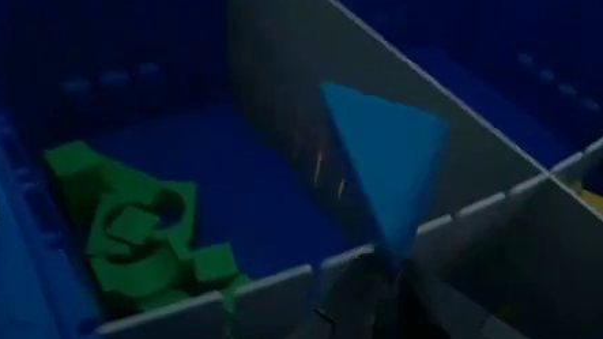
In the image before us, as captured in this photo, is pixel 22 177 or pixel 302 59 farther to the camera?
pixel 302 59

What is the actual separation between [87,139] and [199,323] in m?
0.331

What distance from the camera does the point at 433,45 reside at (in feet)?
2.015

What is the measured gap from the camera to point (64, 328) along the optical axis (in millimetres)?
120

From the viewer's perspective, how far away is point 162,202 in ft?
1.247

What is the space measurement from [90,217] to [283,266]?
0.516 ft

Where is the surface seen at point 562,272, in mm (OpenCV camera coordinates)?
(136, 53, 213)

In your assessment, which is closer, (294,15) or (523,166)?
(523,166)

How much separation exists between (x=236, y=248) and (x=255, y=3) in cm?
21.0

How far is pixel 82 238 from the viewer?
13.89 inches

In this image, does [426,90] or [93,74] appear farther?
[93,74]

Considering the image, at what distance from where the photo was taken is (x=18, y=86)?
1.187 feet

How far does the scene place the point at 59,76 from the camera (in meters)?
0.381

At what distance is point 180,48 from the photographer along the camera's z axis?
429 mm

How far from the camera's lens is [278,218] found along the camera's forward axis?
0.409 meters

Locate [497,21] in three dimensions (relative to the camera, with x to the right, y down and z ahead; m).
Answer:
(0.246, -0.186, 0.542)

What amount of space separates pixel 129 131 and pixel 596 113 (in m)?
0.505

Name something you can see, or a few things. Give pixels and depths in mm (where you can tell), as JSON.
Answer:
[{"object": "blue block", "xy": [380, 169]}, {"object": "grey dividers", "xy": [313, 76]}, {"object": "green blocks", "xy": [129, 226], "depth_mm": 346}]
